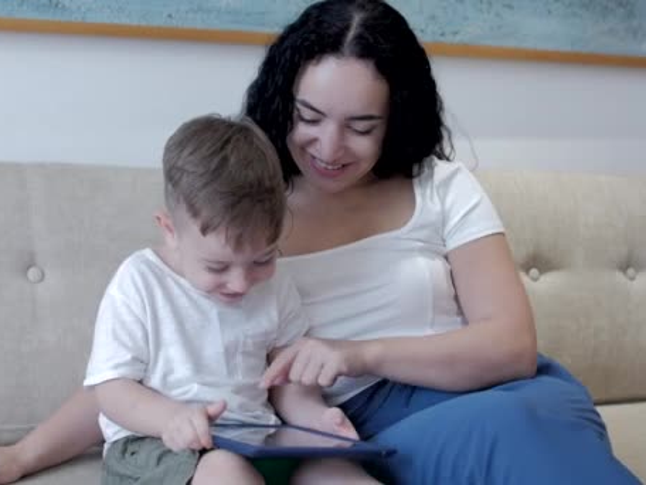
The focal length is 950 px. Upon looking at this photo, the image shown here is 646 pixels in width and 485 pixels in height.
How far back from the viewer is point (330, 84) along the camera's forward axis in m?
1.36

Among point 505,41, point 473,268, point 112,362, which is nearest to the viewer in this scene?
point 112,362

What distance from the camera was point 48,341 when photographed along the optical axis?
151 cm

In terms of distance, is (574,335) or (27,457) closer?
(27,457)

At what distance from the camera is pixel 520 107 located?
218 cm

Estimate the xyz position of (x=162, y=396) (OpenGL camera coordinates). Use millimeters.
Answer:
(-196, -187, -1160)

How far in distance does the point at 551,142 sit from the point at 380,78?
37.4 inches

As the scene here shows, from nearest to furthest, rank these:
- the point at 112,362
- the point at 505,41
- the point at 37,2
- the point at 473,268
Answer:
the point at 112,362 < the point at 473,268 < the point at 37,2 < the point at 505,41

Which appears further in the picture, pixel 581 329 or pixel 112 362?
pixel 581 329

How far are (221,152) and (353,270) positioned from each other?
1.15 ft

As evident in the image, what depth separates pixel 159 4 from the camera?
184 cm

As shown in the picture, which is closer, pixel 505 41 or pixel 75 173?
pixel 75 173

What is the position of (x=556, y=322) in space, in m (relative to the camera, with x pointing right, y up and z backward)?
(0.44, -0.15, -1.82)

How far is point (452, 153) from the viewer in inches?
69.1

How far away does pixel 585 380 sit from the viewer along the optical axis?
1840 millimetres

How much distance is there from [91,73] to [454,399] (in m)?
0.98

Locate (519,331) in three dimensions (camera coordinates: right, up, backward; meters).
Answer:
(0.28, -0.13, -1.36)

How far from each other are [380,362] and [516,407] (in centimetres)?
21

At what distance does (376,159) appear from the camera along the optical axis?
1440 millimetres

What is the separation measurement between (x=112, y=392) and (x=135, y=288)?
0.44ft

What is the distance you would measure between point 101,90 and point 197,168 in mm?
747

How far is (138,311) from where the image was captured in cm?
120

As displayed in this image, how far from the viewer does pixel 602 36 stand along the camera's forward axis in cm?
222
